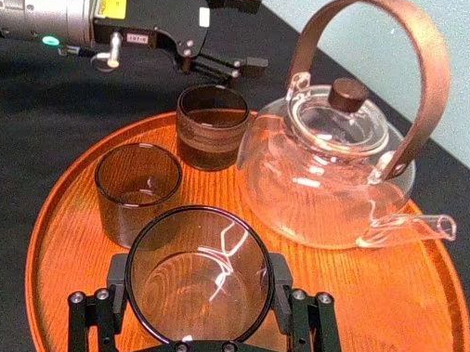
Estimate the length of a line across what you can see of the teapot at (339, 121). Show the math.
Real size ≈ 14.0 cm
Endpoints: (250, 125), (439, 118)
Size in pixels = √((439 − 250)² + (125 − 118)²) = 189 px
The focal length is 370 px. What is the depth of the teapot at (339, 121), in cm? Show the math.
Depth = focal length × real size / size in pixels = 370 × 14.0 / 189 = 27.4 cm
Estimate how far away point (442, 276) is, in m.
0.29
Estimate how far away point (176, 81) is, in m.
0.49
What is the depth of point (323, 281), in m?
0.28
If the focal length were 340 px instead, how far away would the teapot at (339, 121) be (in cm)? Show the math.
Depth = focal length × real size / size in pixels = 340 × 14.0 / 189 = 25.2 cm
